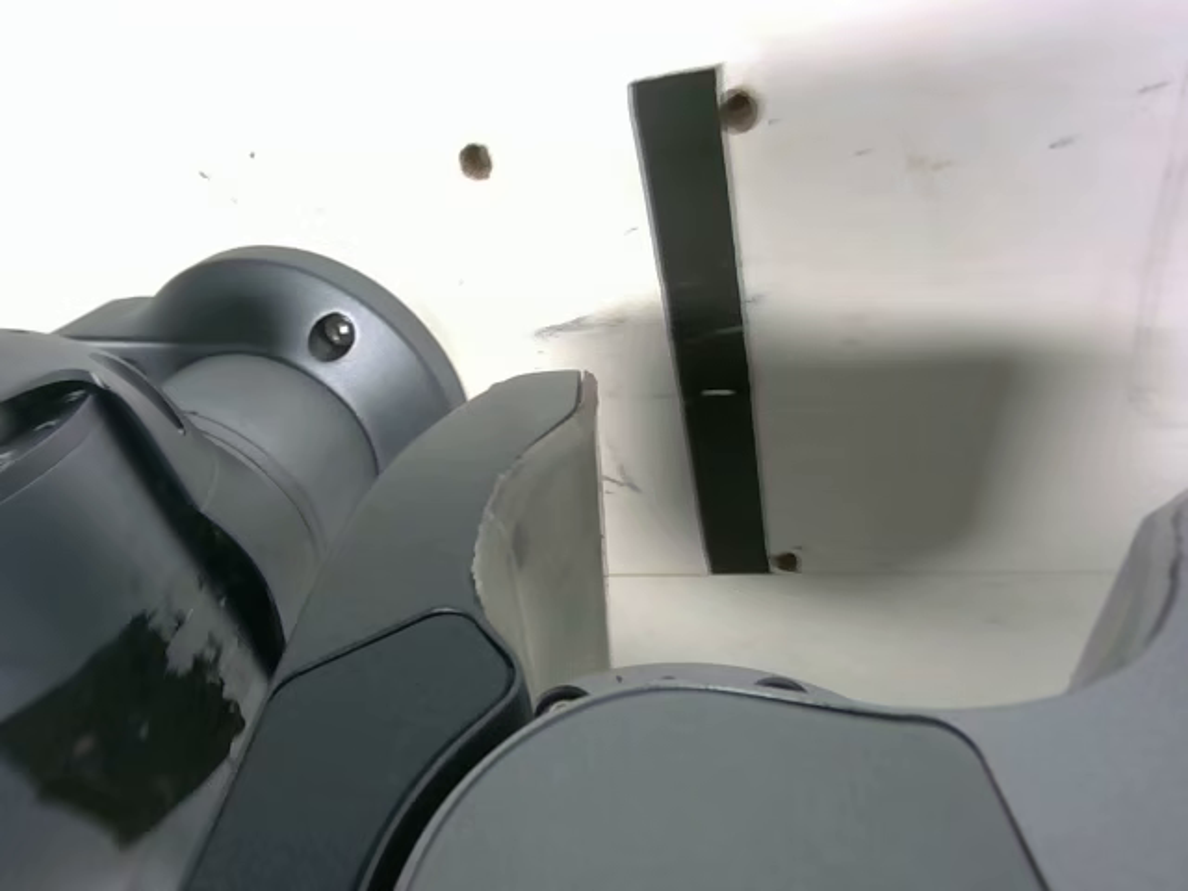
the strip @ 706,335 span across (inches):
0.8
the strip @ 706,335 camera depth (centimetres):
19.2
